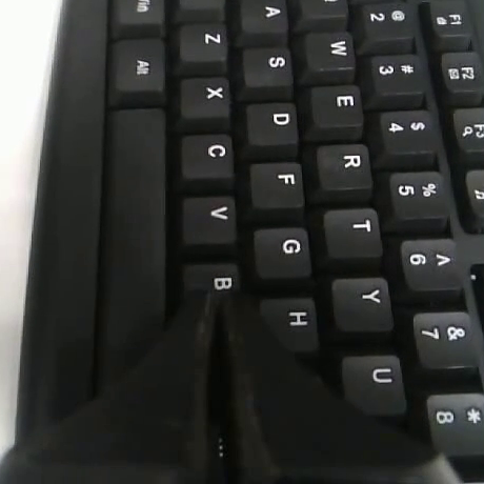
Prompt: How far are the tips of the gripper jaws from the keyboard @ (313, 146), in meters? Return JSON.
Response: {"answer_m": 0.06}

